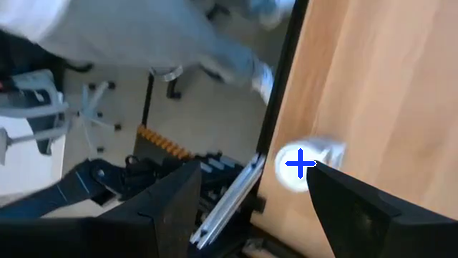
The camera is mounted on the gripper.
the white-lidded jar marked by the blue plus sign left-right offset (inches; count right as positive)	2.0
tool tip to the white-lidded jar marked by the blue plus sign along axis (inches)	3.6
